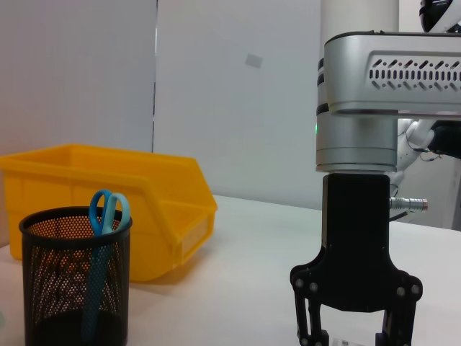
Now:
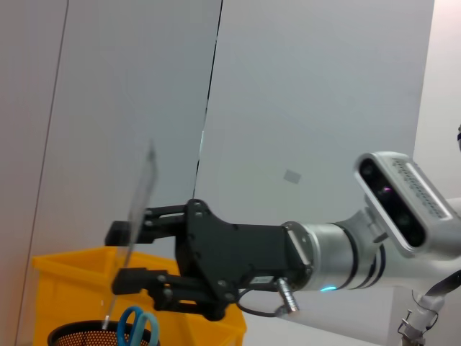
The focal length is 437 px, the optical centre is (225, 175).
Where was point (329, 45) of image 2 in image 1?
out of view
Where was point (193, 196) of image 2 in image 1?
[154, 89]
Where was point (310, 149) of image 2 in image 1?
[270, 29]
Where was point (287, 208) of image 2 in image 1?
[250, 94]
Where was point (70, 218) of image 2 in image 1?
[27, 116]
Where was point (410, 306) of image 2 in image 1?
hidden
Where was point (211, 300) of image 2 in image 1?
moved
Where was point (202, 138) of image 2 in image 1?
[156, 25]
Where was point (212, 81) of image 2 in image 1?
out of view
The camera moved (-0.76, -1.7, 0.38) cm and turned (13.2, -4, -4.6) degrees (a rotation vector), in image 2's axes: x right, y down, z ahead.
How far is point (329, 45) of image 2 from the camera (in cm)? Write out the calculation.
In image 1: out of view, so can't triangulate
Depth ≈ 83.0 cm
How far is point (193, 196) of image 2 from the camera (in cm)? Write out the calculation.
In image 1: (154, 89)
Lens distortion: small
With the camera's turn undone = (154, 89) rotated by (-13.2, 4, 4.6) degrees = (189, 187)
Disparity in y = 187 − 196 = -9 px, too small to triangulate
Depth ≈ 89.6 cm
